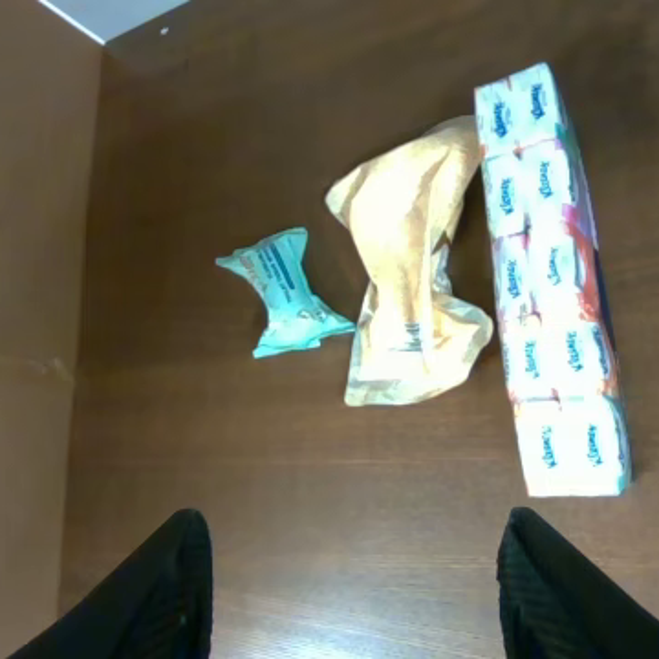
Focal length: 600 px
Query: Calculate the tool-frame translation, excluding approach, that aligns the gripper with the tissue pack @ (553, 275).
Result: right 10.4 cm; down 5.5 cm
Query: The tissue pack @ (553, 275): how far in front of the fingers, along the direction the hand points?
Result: 26.4 cm
